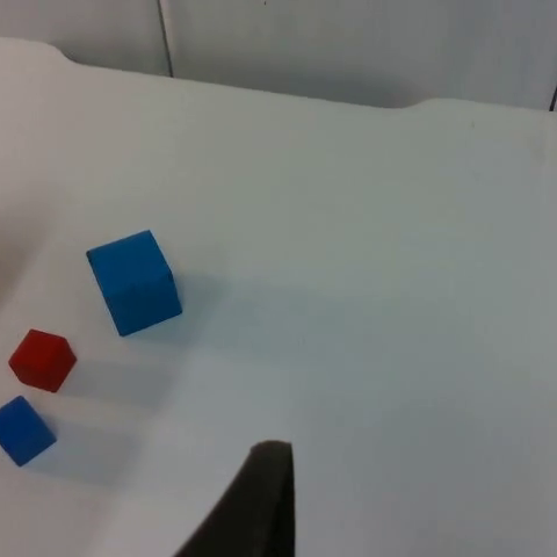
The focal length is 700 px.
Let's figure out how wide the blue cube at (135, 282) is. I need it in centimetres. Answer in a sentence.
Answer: It measures about 5.0 cm.
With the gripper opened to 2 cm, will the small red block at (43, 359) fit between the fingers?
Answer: No
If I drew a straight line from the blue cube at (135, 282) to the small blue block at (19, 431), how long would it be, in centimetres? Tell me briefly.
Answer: Best guess: 12.3 cm.
